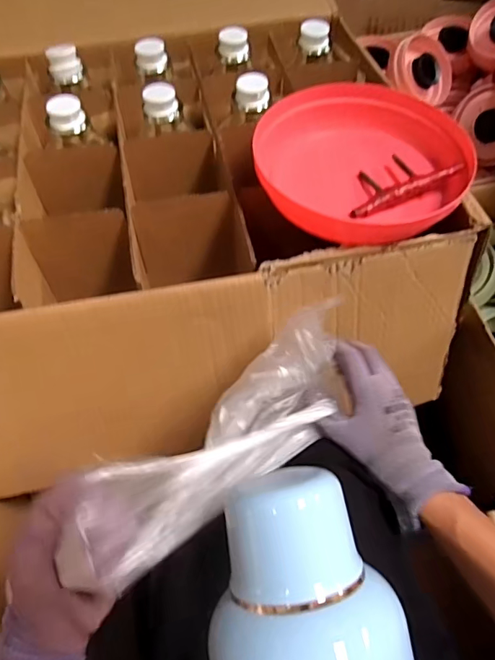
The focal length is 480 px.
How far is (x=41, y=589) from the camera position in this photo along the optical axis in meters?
0.301

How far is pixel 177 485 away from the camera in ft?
1.084

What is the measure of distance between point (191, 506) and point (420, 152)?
46.6 cm

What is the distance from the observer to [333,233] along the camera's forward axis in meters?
0.480

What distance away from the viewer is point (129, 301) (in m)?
0.464

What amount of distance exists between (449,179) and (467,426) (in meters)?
0.358

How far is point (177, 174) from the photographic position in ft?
2.181

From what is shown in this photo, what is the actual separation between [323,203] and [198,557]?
377 millimetres

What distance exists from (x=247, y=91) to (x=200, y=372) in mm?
381

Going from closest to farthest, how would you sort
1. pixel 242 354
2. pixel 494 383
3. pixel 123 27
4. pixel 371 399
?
pixel 371 399, pixel 242 354, pixel 494 383, pixel 123 27

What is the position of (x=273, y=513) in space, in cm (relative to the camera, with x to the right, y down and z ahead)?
(1.7, 11.6, 29.7)

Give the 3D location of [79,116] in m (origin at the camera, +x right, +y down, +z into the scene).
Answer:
(-0.216, -0.274, 0.626)

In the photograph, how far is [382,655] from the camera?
0.929 ft

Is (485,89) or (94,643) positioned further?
(485,89)

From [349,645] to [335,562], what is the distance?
0.152 feet

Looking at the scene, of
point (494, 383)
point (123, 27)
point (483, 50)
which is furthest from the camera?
point (483, 50)

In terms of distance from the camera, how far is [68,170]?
633 mm

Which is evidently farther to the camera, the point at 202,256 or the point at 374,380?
the point at 202,256

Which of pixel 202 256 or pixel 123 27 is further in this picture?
pixel 123 27

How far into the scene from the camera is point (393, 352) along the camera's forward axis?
1.856ft

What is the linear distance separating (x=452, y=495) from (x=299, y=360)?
162 mm

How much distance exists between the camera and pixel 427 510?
36.9 centimetres

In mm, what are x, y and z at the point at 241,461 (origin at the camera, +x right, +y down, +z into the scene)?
(-5, 101, 364)
